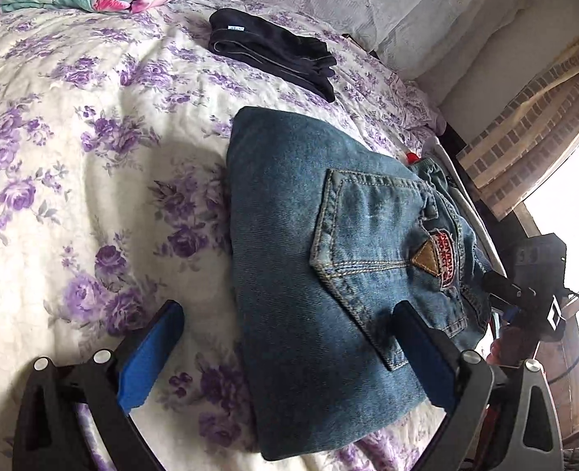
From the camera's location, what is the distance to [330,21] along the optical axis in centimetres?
54.5

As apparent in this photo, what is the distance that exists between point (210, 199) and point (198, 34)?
34.4 centimetres

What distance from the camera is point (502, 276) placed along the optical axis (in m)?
0.159

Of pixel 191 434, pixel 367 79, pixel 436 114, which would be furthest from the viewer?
pixel 436 114

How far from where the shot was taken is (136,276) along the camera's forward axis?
96 millimetres

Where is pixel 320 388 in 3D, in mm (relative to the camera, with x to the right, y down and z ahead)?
(11, 51, 74)

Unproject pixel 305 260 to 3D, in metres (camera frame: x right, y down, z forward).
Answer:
(0.006, 0.009, 0.097)

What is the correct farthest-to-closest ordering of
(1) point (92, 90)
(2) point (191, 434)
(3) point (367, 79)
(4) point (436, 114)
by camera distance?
(4) point (436, 114) → (3) point (367, 79) → (1) point (92, 90) → (2) point (191, 434)

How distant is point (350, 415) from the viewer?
7.1 cm

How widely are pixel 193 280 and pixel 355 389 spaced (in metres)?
0.084

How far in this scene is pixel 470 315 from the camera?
5.70 inches

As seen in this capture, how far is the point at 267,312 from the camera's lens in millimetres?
88

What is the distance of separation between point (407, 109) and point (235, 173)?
0.863 metres

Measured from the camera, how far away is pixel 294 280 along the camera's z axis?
0.304 ft

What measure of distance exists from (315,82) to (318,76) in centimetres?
1.9

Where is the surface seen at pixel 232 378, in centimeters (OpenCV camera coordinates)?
(-2.4, 6.1, 9.4)

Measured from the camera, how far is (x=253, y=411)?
89mm

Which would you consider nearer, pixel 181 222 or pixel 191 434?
pixel 191 434

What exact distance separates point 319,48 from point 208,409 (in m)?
0.534

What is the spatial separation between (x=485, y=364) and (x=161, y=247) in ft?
0.462

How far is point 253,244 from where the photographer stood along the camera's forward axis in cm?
10.1

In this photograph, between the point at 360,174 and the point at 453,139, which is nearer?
the point at 360,174
